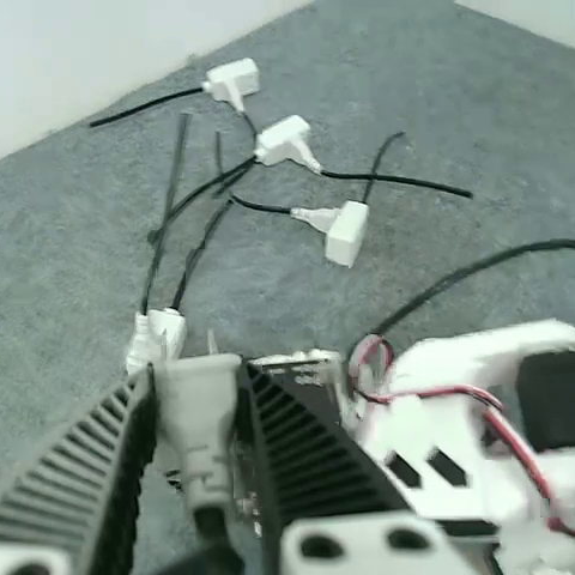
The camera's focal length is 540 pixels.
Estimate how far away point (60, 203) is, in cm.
49.7
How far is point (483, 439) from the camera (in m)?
0.206
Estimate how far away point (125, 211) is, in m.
0.486
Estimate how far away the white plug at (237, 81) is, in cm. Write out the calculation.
Real size ≈ 5.0 cm
Edge pixels: (214, 68), (255, 92)
Size in the image = sqrt((255 - 214)^2 + (92 - 68)^2) = 48 px
Depth = focal length * real size / size in the image = 540 * 5.0 / 48 = 56.2 cm
